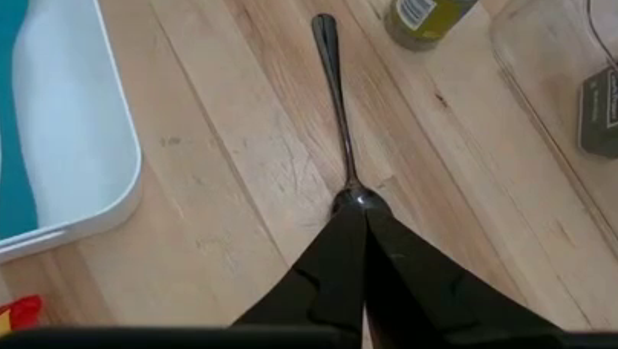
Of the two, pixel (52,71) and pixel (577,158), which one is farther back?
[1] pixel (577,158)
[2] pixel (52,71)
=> [1]
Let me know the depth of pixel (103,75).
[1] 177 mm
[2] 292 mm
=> [2]
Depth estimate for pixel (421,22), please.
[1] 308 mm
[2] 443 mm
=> [1]
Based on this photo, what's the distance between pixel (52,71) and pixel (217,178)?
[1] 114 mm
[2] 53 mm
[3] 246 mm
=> [1]
